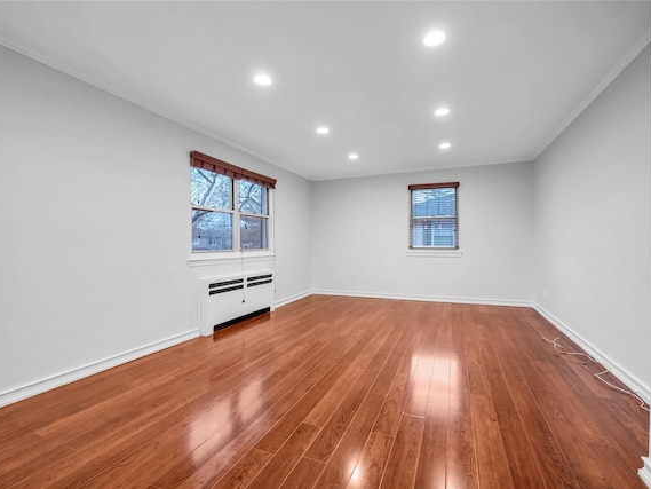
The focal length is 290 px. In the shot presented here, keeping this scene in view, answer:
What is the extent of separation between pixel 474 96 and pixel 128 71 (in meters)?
3.05

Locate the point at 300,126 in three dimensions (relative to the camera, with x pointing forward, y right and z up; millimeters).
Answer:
(3459, -297, 1416)

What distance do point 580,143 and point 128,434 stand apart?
4.63m

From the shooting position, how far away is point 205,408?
198 cm

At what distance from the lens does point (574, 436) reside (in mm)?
1599

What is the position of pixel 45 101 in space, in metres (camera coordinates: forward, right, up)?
(2.28, -2.16, 1.11)

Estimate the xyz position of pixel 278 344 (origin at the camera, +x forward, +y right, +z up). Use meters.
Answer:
(3.22, -0.52, -1.11)

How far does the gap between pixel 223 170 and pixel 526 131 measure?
3949 millimetres

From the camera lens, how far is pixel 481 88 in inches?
101

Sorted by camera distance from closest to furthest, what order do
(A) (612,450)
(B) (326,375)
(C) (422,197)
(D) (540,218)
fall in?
1. (A) (612,450)
2. (B) (326,375)
3. (D) (540,218)
4. (C) (422,197)

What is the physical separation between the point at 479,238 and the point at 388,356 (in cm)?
335

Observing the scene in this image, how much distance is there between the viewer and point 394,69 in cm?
228

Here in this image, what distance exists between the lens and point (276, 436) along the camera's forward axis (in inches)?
65.5

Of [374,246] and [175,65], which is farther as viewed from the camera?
[374,246]

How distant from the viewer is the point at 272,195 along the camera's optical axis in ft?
16.6

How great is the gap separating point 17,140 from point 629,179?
462cm

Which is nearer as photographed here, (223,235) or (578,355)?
(578,355)

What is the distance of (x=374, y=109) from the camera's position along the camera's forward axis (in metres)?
3.00

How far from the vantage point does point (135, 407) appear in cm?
202

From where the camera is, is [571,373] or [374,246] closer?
[571,373]

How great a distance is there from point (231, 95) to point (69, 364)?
269 cm

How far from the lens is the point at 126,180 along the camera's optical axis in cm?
281

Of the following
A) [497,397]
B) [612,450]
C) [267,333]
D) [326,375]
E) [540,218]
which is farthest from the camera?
[540,218]
